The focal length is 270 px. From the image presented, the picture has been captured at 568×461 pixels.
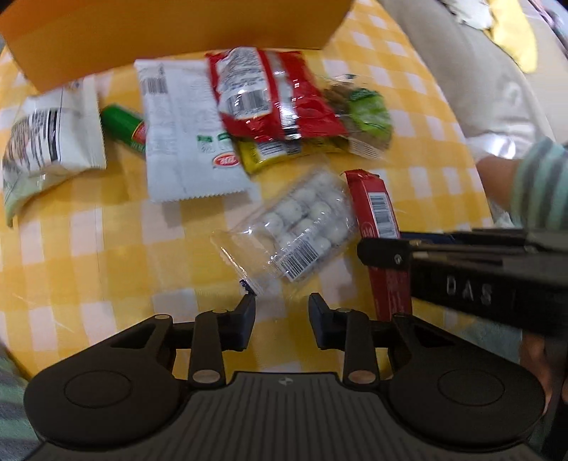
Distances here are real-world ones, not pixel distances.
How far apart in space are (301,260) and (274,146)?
0.079 metres

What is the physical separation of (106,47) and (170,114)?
0.339 feet

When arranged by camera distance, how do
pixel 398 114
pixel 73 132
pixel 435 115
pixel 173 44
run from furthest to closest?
pixel 435 115
pixel 398 114
pixel 173 44
pixel 73 132

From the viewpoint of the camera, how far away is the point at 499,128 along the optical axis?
1.164ft

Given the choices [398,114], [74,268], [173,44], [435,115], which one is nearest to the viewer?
[74,268]

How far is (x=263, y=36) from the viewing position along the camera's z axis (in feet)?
0.615

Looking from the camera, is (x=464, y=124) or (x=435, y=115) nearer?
(x=435, y=115)

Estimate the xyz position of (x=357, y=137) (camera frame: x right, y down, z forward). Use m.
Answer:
(0.051, -0.070, 0.173)

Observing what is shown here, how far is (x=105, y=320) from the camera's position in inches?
5.51

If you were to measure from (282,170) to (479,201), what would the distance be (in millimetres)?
246

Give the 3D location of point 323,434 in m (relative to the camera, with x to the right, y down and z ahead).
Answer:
(0.008, 0.040, 0.042)

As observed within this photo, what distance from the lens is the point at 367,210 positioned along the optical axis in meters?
0.165

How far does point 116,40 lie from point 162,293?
0.656ft

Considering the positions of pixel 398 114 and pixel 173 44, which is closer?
pixel 173 44

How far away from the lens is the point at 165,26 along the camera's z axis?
0.464 ft

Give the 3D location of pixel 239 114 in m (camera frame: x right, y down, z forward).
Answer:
(-0.029, -0.078, 0.154)

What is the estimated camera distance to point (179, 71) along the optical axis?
6.36 inches

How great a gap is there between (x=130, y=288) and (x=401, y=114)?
0.933ft

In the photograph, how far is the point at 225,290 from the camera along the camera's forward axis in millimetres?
167

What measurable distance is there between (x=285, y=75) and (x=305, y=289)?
15.3 centimetres

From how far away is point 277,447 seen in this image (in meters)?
0.039

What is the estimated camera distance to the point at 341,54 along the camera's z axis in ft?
0.744

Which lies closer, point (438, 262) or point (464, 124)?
point (438, 262)
